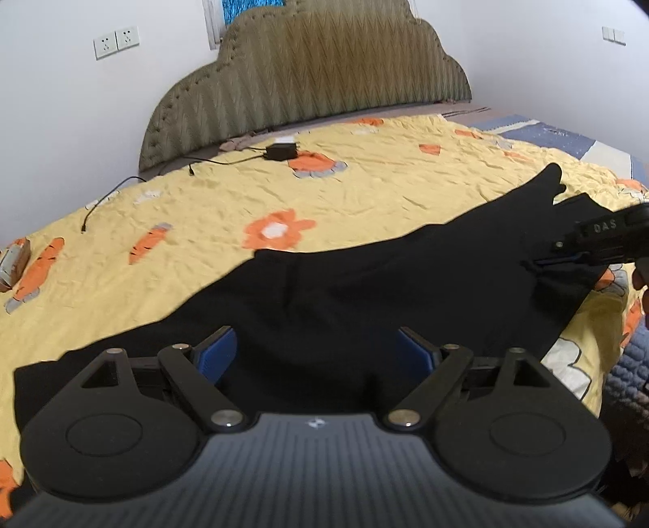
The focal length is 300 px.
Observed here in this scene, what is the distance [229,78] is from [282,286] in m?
1.039

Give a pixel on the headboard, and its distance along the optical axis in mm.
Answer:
(307, 68), 1105 mm

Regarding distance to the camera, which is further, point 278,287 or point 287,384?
point 278,287

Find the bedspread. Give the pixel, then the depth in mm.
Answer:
[365,170], 515 mm

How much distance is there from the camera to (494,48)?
1.412m

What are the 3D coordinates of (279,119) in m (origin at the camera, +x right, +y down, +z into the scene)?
(-0.161, -0.584, 1.149)

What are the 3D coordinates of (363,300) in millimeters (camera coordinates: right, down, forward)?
(36, 32, 242)

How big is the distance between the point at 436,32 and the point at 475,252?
6.385 feet

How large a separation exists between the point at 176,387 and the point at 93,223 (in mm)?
621

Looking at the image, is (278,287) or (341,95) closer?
(278,287)

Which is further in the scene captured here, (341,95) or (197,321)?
(341,95)

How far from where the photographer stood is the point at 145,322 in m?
0.257

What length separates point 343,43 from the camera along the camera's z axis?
1.124 m

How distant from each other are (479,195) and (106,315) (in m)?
0.517

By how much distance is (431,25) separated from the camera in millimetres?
1326

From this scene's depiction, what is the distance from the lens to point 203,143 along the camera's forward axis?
1.025m

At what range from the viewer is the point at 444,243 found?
27.6 centimetres

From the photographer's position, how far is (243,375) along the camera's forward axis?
0.626ft

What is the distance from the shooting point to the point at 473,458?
0.043 meters
